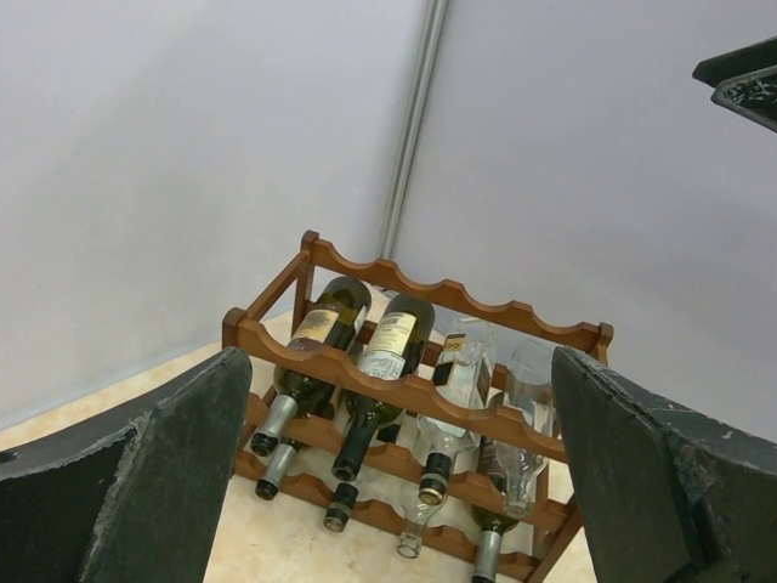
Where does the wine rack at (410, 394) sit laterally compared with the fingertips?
right 1.1 cm
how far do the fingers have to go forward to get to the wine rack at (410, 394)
~18.9 cm
